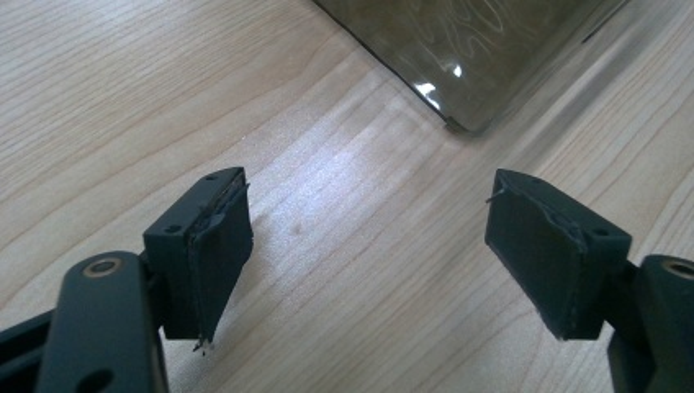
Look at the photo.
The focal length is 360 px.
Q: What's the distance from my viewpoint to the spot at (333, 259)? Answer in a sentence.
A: From the viewpoint of this photo, the spot at (333, 259) is 4.6 inches away.
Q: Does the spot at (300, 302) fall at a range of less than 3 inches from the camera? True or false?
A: False
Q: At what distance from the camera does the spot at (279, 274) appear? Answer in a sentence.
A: In this image, the depth of the spot at (279, 274) is roughly 4.5 inches.
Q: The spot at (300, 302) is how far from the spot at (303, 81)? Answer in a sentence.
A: The distance from the spot at (303, 81) to the spot at (300, 302) is 3.2 inches.
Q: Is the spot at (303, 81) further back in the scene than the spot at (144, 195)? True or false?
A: True
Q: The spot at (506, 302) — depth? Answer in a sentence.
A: The photo places the spot at (506, 302) at a depth of 4.7 inches.
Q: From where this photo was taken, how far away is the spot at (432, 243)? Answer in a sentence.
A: From the lens, the spot at (432, 243) is about 4.8 inches away.
